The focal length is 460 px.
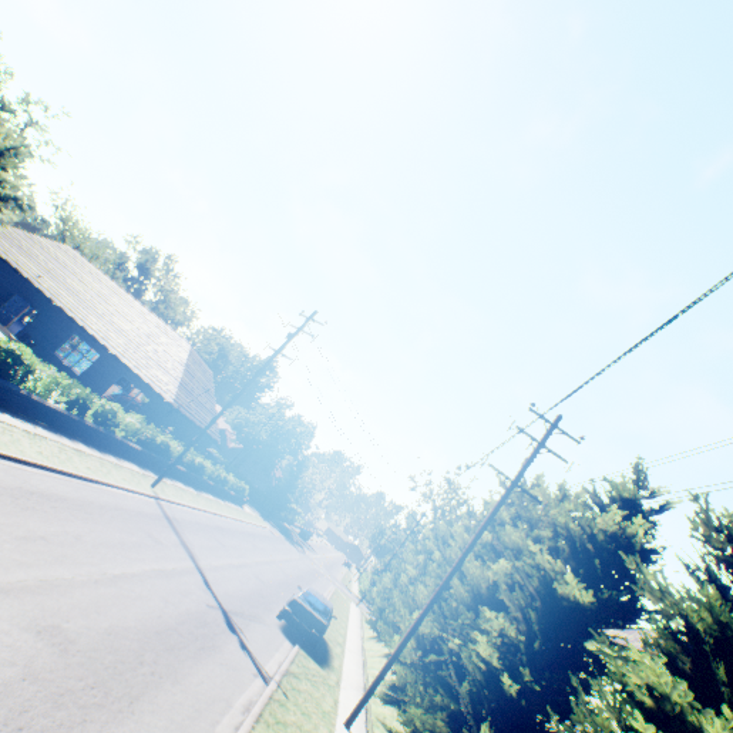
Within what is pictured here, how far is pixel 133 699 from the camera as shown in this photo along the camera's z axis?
22.4 ft

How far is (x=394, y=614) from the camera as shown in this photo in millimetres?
25587

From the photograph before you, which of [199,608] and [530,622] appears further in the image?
[199,608]

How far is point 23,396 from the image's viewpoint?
1500 centimetres

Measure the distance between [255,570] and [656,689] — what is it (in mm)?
20376

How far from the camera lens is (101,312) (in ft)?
109

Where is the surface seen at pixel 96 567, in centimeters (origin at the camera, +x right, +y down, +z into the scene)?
(-612, 455, 977)

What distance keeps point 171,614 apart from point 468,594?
11.4m

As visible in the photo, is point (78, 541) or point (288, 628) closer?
point (78, 541)

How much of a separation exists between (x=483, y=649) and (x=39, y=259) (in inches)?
1584

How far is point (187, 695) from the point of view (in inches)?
318

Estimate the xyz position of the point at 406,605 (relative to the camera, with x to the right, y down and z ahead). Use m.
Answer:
(1.90, 11.81, 21.91)

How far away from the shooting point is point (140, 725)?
6.45 metres

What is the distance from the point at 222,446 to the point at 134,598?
6598cm

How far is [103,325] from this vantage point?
31.9 metres

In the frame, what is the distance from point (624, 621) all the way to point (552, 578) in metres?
2.02

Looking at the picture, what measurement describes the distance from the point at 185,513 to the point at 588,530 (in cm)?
1818

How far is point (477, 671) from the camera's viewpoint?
1108 centimetres

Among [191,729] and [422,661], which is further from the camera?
[422,661]

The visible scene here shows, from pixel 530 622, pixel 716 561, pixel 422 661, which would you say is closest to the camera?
pixel 716 561

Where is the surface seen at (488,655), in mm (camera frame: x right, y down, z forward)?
(3047, 7294, 11243)

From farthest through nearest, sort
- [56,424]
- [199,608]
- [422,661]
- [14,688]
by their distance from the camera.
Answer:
1. [56,424]
2. [422,661]
3. [199,608]
4. [14,688]

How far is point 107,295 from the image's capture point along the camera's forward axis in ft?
117
